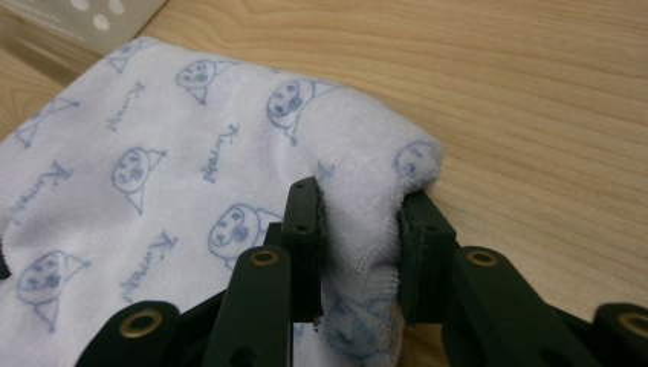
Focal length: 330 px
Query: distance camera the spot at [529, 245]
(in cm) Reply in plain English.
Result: The distance from the camera to the spot at [529, 245] is 10.5cm.
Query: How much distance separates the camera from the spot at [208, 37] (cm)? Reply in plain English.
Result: From the lens, the spot at [208, 37] is about 20.7cm away.
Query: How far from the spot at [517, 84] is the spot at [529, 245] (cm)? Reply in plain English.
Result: Taking depth into account, the spot at [529, 245] and the spot at [517, 84] are 6.4cm apart.
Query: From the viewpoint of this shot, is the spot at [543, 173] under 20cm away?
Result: yes
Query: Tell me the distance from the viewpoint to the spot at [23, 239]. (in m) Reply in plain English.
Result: Looking through the camera, the spot at [23, 239] is about 0.117m away.
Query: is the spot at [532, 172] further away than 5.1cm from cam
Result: yes
